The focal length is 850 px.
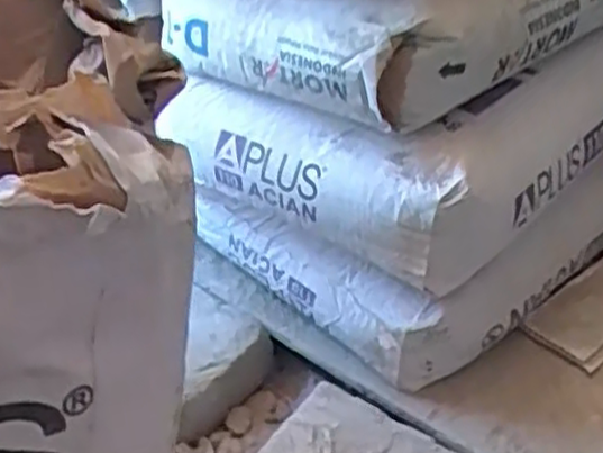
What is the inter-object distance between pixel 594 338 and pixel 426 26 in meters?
0.41

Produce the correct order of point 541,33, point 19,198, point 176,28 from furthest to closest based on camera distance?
point 176,28 > point 541,33 > point 19,198

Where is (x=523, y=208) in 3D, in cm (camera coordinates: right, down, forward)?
(20.4, -1.7, 78.4)

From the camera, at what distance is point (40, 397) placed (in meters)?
0.37

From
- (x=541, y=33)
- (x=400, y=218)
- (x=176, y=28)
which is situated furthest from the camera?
(x=176, y=28)

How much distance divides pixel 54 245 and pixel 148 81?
0.15 metres

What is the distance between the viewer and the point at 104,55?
0.43 metres

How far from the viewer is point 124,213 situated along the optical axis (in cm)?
34.9

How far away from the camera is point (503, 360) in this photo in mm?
866

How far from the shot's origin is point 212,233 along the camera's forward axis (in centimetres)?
95.1

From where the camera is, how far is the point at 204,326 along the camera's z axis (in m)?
0.91

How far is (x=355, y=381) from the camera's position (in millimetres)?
891

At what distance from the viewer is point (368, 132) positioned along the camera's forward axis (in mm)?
762

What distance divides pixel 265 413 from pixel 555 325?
1.058 ft

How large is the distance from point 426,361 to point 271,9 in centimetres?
36.6

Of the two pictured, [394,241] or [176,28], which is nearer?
[394,241]

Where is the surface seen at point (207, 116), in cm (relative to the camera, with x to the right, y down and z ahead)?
(-9.6, -11.2, 85.8)

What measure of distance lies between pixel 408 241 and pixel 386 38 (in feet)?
0.57

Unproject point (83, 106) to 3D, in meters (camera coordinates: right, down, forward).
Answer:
(-0.095, -0.053, 0.366)

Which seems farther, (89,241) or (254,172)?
(254,172)

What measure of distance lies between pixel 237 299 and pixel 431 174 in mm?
331

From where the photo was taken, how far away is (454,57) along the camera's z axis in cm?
70.5

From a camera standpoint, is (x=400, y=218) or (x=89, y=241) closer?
(x=89, y=241)
